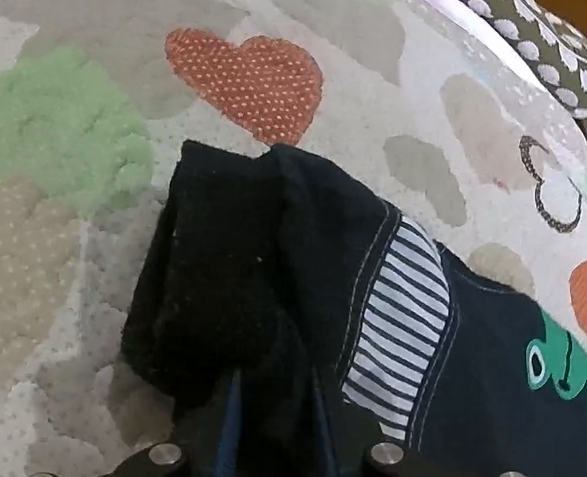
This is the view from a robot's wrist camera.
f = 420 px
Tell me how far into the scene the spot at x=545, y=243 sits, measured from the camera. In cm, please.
30.6 cm.

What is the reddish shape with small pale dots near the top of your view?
It is a heart printed on the pale fabric.

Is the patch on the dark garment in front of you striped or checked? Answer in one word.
Striped

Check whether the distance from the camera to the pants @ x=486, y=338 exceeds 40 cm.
No.

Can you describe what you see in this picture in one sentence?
A crumpled dark garment with a black-and-white patch and a green design lies on a pale fabric printed with colourful shapes.

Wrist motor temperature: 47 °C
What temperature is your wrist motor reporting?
47 °C

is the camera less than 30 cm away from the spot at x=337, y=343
Yes.

